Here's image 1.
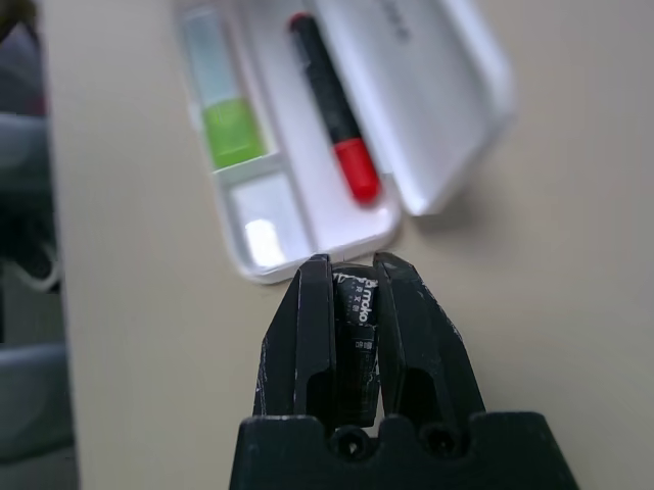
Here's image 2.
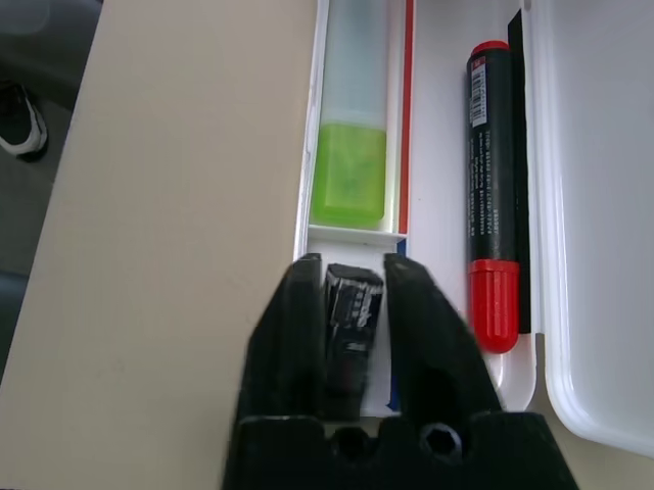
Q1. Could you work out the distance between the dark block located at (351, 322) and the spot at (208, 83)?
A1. About 118 millimetres

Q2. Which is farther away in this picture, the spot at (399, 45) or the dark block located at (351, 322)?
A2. The spot at (399, 45)

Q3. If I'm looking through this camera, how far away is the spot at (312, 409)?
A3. About 75 millimetres

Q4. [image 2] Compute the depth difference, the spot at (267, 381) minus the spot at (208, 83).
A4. About -86 millimetres

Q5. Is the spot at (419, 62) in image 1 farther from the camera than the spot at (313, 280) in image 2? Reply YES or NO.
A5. YES

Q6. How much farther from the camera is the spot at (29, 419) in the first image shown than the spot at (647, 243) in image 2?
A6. 205 millimetres

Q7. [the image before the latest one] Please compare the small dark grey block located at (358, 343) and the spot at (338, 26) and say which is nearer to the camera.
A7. The small dark grey block located at (358, 343)

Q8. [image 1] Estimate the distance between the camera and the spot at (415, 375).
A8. About 82 millimetres

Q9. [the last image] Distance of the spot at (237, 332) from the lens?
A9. About 146 millimetres

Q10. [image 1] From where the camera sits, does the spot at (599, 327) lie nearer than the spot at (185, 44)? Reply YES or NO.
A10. YES

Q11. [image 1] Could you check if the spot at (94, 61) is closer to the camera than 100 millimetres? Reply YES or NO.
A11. NO

